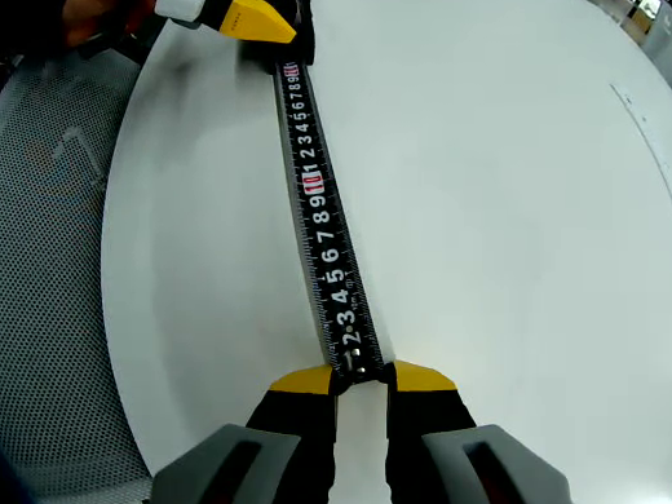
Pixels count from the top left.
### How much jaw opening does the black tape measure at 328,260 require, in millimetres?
About 24 mm, judging by the image.

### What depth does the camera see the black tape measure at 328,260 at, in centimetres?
The depth is 12.0 cm.

